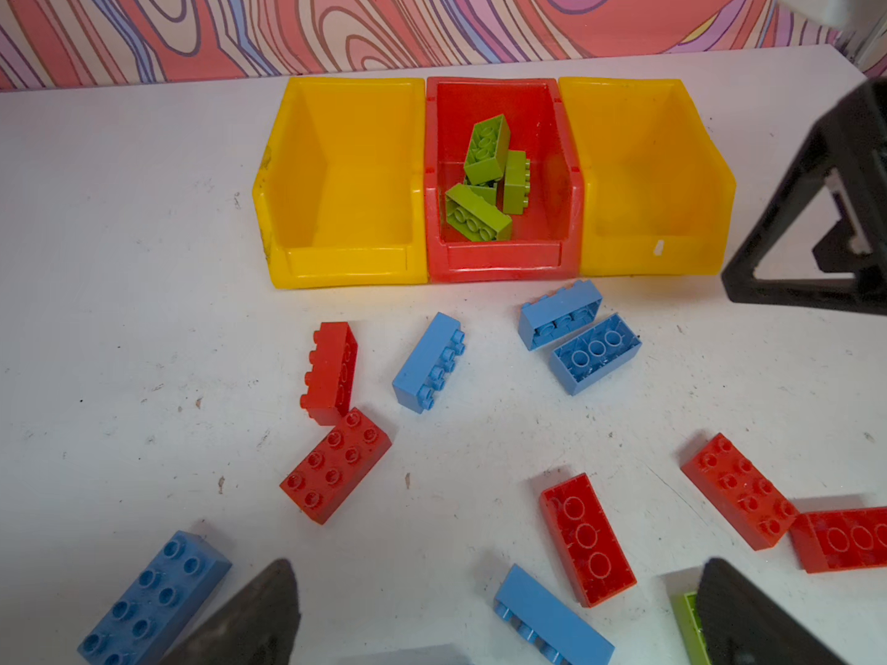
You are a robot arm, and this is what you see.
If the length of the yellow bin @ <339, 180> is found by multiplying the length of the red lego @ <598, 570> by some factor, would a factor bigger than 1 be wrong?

no

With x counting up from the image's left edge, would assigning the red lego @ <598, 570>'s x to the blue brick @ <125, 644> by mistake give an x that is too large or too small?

too large

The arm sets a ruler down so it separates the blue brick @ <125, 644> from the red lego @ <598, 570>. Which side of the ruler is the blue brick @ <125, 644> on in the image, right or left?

left

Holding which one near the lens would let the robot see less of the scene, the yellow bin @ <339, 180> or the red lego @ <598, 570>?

the yellow bin

